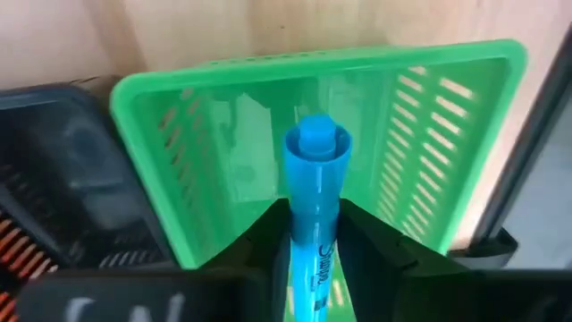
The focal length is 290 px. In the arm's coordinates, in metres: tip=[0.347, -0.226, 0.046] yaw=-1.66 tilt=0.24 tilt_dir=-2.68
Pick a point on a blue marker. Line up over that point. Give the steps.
Blue marker: pixel (314, 215)
Where the gripper would land: (315, 214)
Offset right in the picture ≈ -0.006 m
Offset up in the picture ≈ 0.018 m
Picture right, in the arm's axes = (cos(yaw), sin(yaw)) = (cos(-1.66), sin(-1.66)) = (-0.089, -0.996)
Picture up, in the arm's axes = (-sin(yaw), cos(yaw)) = (0.996, -0.089)
Move = offset right · picture right + offset up · picture up = -0.006 · (-0.089, -0.996) + 0.018 · (0.996, -0.089) = (0.018, 0.004) m
Target = tip + move = (0.347, -0.226) + (0.018, 0.004) = (0.365, -0.222) m
Length of the move = √(0.018² + 0.004²) = 0.018 m
Lined up already (within 0.02 m)? 0.018 < 0.02, so yes
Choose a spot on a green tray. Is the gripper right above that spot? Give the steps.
Green tray: pixel (447, 116)
Where the gripper would land: (315, 214)
Offset right in the picture ≈ 0.050 m
Offset up in the picture ≈ 0.033 m
Picture right, in the arm's axes = (cos(yaw), sin(yaw)) = (cos(-1.66), sin(-1.66)) = (-0.089, -0.996)
Picture up, in the arm's axes = (-sin(yaw), cos(yaw)) = (0.996, -0.089)
Move = offset right · picture right + offset up · picture up = 0.050 · (-0.089, -0.996) + 0.033 · (0.996, -0.089) = (0.028, -0.053) m
Target = tip + move = (0.347, -0.226) + (0.028, -0.053) = (0.375, -0.279) m
Length of the move = √(0.028² + (-0.053)²) = 0.060 m
Lined up (within 0.02 m)? 0.060 ≥ 0.02, so no
